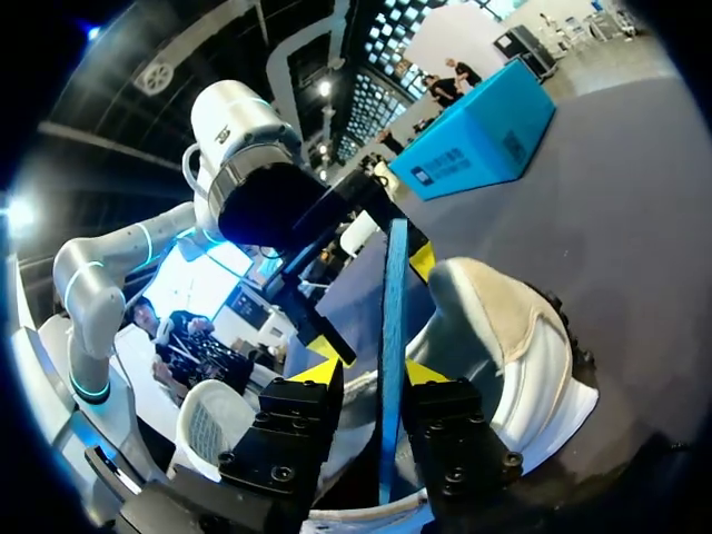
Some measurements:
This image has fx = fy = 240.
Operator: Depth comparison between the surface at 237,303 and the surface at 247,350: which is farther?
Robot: The surface at 237,303.
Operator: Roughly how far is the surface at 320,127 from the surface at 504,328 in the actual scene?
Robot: About 308.0 inches.
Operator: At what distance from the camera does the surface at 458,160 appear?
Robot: About 14.6 inches.
